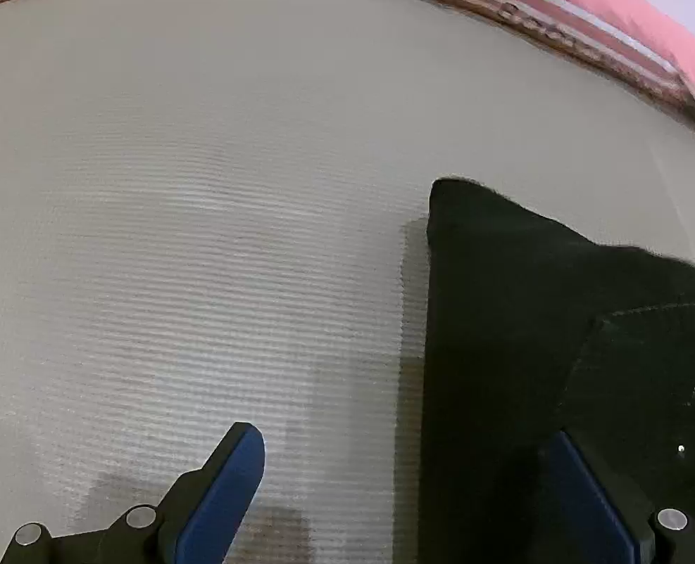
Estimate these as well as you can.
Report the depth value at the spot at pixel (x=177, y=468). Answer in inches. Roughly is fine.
6 inches

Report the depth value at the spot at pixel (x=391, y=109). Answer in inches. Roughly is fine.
10 inches

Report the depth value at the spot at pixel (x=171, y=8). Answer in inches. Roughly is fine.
11 inches

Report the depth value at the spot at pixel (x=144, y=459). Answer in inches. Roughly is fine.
6 inches

